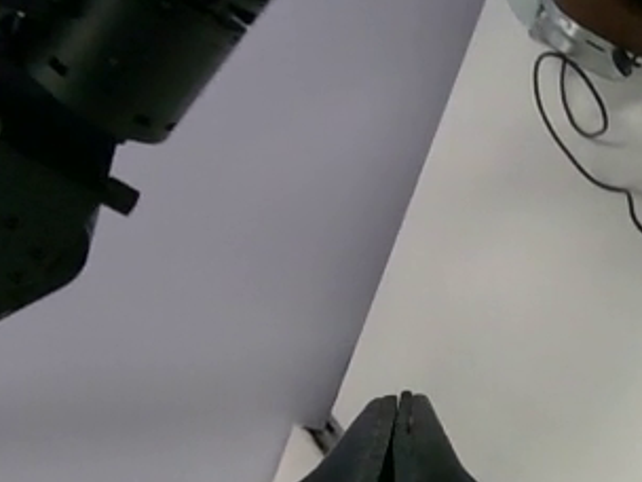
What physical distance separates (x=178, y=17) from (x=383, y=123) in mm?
551

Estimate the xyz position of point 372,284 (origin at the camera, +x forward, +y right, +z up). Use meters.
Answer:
(0.819, 0.052, -0.043)

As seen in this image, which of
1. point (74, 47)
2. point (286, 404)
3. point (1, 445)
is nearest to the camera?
point (74, 47)

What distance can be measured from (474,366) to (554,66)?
213 mm

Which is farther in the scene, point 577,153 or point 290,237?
point 290,237

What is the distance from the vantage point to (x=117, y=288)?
0.764 m

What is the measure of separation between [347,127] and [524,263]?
30.6cm

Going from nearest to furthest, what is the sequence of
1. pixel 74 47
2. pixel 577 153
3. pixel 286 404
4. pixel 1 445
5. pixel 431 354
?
pixel 74 47, pixel 577 153, pixel 431 354, pixel 1 445, pixel 286 404

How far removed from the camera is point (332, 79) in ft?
2.545

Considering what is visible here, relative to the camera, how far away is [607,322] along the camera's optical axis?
42.7 cm

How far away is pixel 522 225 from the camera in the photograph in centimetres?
54.1

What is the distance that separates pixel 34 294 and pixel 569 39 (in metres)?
0.300

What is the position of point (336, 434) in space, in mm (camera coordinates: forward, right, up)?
(736, 15, -172)

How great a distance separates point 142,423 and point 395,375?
0.888 ft

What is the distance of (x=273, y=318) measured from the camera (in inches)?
31.49

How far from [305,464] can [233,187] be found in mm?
259

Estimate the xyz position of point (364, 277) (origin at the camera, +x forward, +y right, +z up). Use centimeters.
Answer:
(81.3, 4.3, -3.6)

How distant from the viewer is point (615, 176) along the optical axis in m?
0.461

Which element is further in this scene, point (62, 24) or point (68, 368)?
point (68, 368)

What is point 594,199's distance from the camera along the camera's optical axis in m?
0.474

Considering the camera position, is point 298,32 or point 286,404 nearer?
point 298,32

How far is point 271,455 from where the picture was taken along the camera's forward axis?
0.823m

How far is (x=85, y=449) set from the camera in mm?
781
